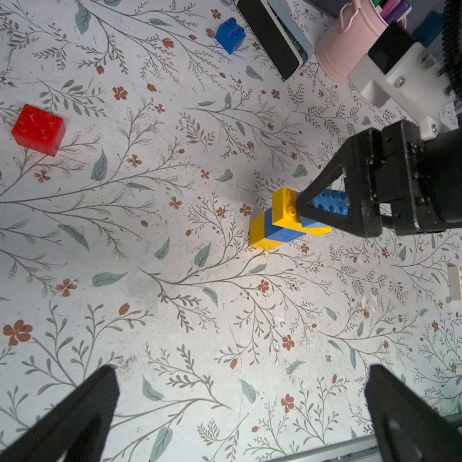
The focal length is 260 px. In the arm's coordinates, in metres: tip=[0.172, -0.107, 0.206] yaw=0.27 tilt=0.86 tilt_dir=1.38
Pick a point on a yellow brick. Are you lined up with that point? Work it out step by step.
Yellow brick: at (256, 241)
Going straight down, the gripper lands at: (152, 334)
Gap right in the picture ≈ 0.114 m
Gap up in the picture ≈ 0.098 m
Picture right, in the arm's axes = (cos(yaw), sin(yaw)) = (cos(0.27), sin(0.27)) = (0.964, 0.267)
Picture up, in the arm's axes = (-sin(yaw), cos(yaw)) = (-0.267, 0.964)
Move = gap right * picture right + gap up * picture up = 0.114 * (0.964, 0.267) + 0.098 * (-0.267, 0.964) = (0.084, 0.125) m
New position = tip + move = (0.172, -0.107) + (0.084, 0.125) = (0.256, 0.018) m
Distance to move = sqrt(0.084^2 + 0.125^2) = 0.151 m
Lined up (within 0.02 m)? 0.151 >= 0.02, so no
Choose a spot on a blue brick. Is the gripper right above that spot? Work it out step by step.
Blue brick: at (331, 201)
Going straight down, the gripper lands at: (152, 334)
Gap right in the picture ≈ 0.112 m
Gap up in the picture ≈ 0.103 m
Picture right, in the arm's axes = (cos(yaw), sin(yaw)) = (cos(0.27), sin(0.27)) = (0.964, 0.267)
Picture up, in the arm's axes = (-sin(yaw), cos(yaw)) = (-0.267, 0.964)
Move = gap right * picture right + gap up * picture up = 0.112 * (0.964, 0.267) + 0.103 * (-0.267, 0.964) = (0.080, 0.129) m
New position = tip + move = (0.172, -0.107) + (0.080, 0.129) = (0.252, 0.022) m
Distance to move = sqrt(0.080^2 + 0.129^2) = 0.152 m
Lined up (within 0.02 m)? 0.152 >= 0.02, so no
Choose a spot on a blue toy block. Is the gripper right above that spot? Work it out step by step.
Blue toy block: at (231, 34)
Going straight down, the gripper lands at: (152, 334)
Gap right in the picture ≈ 0.075 m
Gap up in the picture ≈ 0.383 m
Picture right, in the arm's axes = (cos(yaw), sin(yaw)) = (cos(0.27), sin(0.27)) = (0.964, 0.267)
Picture up, in the arm's axes = (-sin(yaw), cos(yaw)) = (-0.267, 0.964)
Move = gap right * picture right + gap up * picture up = 0.075 * (0.964, 0.267) + 0.383 * (-0.267, 0.964) = (-0.030, 0.389) m
New position = tip + move = (0.172, -0.107) + (-0.030, 0.389) = (0.142, 0.282) m
Distance to move = sqrt((-0.030)^2 + 0.389^2) = 0.390 m
Lined up (within 0.02 m)? 0.390 >= 0.02, so no
